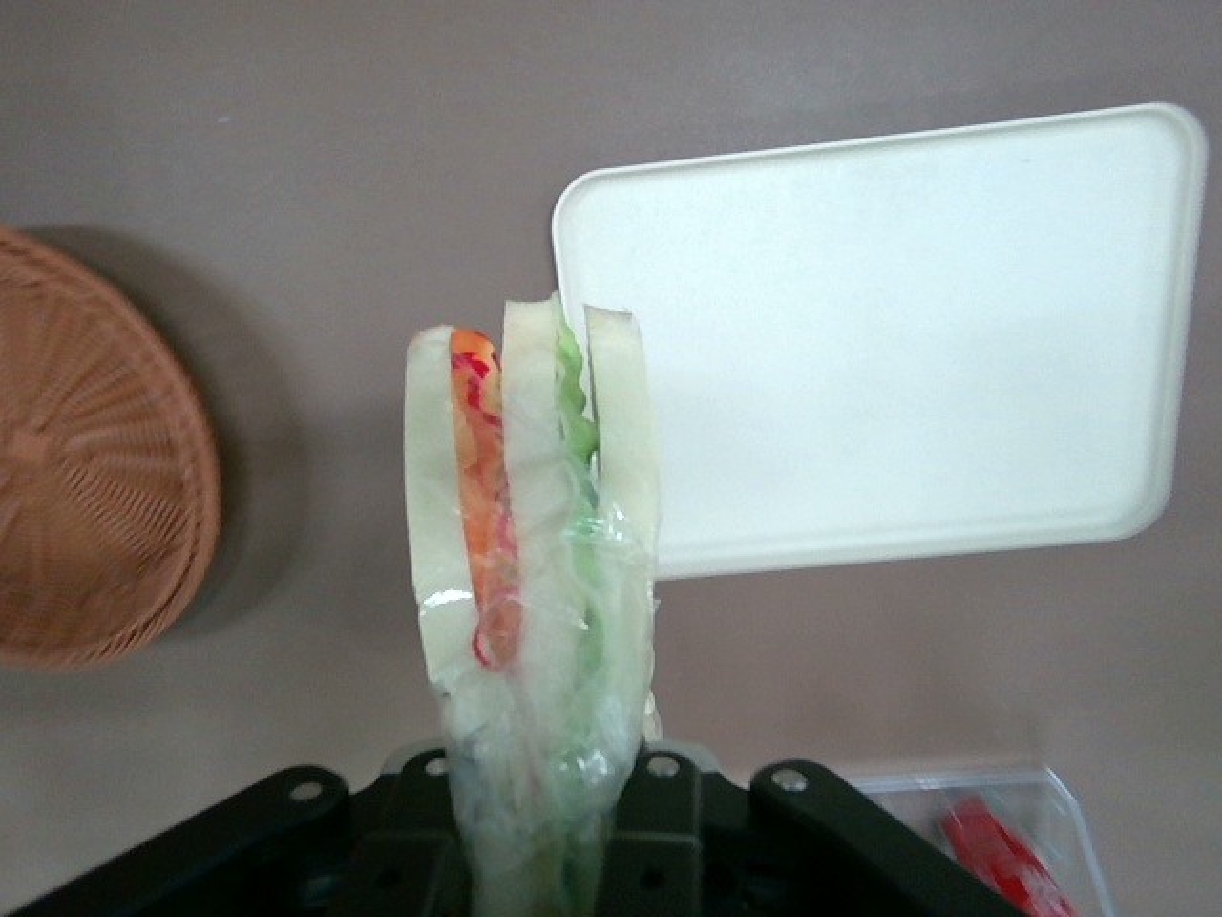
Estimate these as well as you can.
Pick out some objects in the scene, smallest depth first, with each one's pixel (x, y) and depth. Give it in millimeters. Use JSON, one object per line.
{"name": "white rectangular tray", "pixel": [972, 339], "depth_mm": 468}
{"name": "brown wicker basket", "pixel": [109, 472], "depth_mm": 502}
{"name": "red packaged item", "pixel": [976, 837], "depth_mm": 534}
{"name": "clear plastic container", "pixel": [1035, 805], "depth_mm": 559}

